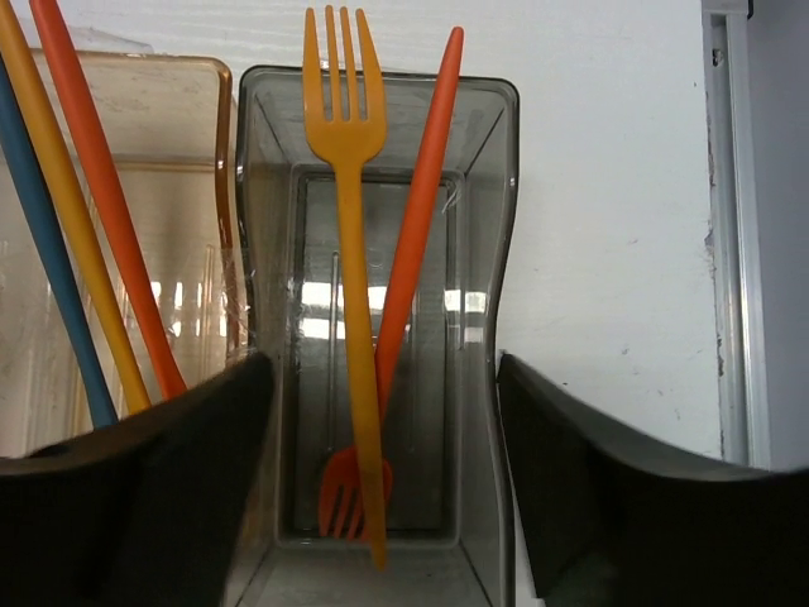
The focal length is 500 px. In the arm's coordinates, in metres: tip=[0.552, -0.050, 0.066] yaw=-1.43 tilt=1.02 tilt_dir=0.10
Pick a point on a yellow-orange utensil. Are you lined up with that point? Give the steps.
Yellow-orange utensil: pixel (29, 89)
Where the gripper would land if it went straight down: (383, 366)
Gap right in the picture ≈ -0.097 m
Gap up in the picture ≈ 0.072 m
Picture right, in the arm's axes = (cos(yaw), sin(yaw)) = (cos(-1.43), sin(-1.43)) = (0.140, -0.990)
Picture up, in the arm's axes = (-sin(yaw), cos(yaw)) = (0.990, 0.140)
Move = gap right × picture right + gap up × picture up = -0.097 × (0.140, -0.990) + 0.072 × (0.990, 0.140) = (0.058, 0.106) m
Goal = tip + move = (0.552, -0.050) + (0.058, 0.106) = (0.610, 0.056) m
Distance to move = √(0.058² + 0.106²) = 0.121 m
Lined up (within 0.02 m)? 0.121 ≥ 0.02, so no
